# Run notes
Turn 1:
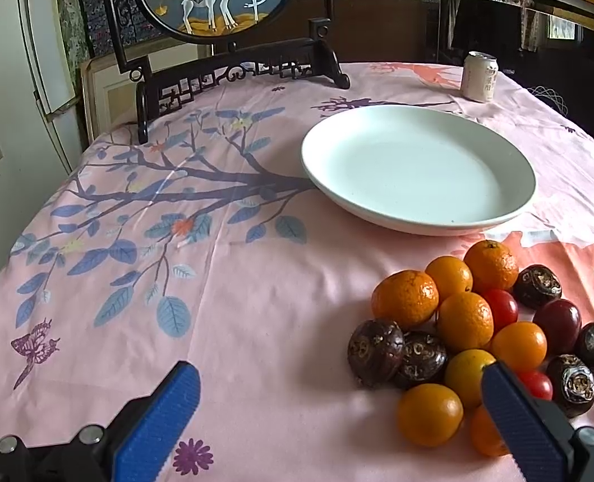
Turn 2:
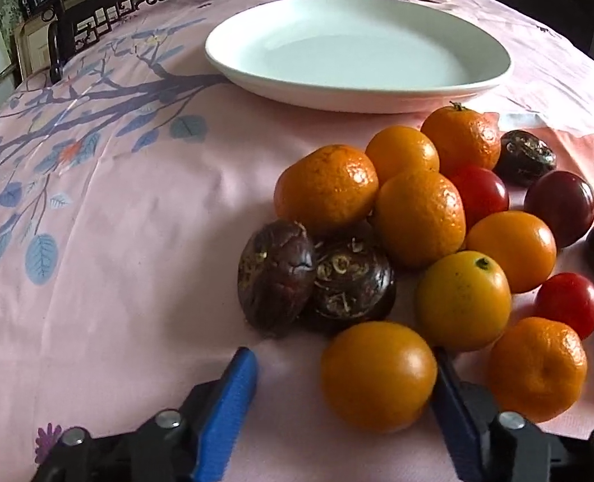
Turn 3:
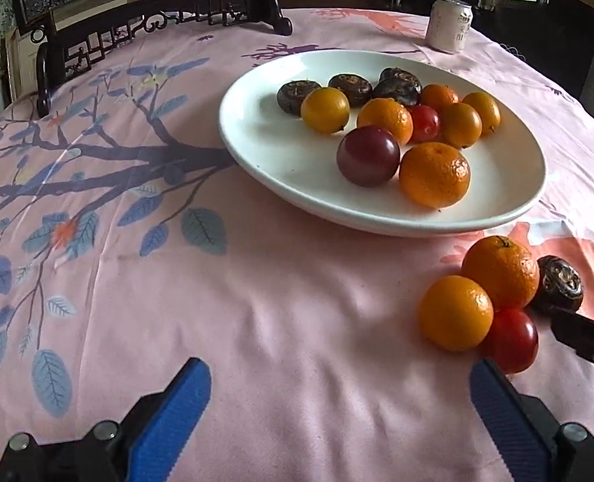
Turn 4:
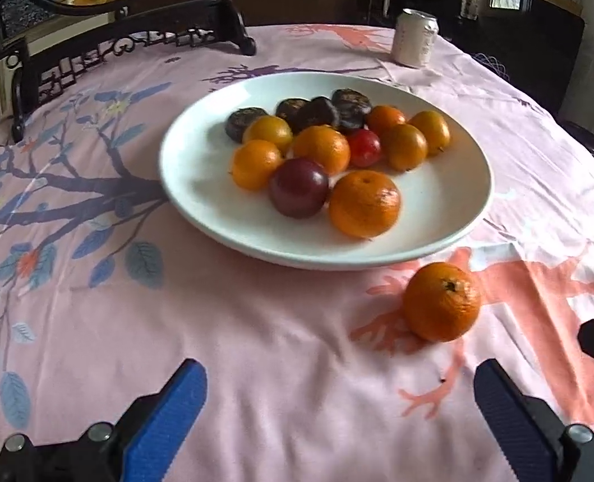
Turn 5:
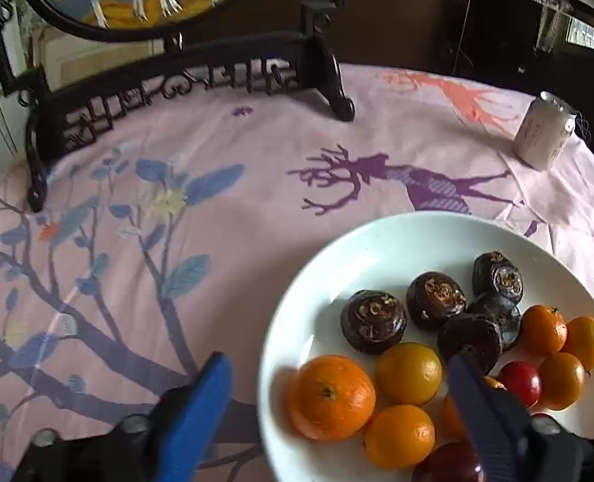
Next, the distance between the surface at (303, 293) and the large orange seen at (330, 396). Around 66mm
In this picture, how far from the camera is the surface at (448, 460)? Around 126mm
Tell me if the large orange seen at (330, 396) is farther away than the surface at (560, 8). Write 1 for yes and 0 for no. 0
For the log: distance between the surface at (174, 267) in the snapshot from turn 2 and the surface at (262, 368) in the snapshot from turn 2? Around 65mm
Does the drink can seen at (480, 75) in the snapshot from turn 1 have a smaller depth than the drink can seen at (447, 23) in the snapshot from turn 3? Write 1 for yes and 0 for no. 0
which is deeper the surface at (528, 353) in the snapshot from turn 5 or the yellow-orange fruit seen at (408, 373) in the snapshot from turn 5 The surface at (528, 353) in the snapshot from turn 5
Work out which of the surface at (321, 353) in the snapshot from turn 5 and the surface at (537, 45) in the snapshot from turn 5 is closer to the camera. The surface at (321, 353) in the snapshot from turn 5
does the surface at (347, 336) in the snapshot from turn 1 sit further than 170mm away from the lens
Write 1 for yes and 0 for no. 1
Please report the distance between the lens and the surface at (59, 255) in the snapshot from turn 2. Around 165mm
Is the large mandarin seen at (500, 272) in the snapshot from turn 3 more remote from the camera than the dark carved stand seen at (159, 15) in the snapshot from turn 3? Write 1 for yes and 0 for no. 0
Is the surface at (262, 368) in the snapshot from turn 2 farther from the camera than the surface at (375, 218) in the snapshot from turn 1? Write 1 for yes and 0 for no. 0
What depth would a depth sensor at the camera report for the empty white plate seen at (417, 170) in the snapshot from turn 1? Around 359mm
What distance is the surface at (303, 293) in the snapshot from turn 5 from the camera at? Around 197mm
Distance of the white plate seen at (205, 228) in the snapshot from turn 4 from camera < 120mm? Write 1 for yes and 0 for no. 0
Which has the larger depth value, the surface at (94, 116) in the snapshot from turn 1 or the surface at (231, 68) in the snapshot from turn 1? The surface at (94, 116) in the snapshot from turn 1
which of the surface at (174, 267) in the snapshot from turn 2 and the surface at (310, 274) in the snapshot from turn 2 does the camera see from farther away The surface at (174, 267) in the snapshot from turn 2
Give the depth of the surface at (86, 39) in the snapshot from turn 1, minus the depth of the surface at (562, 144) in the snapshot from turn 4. 873mm
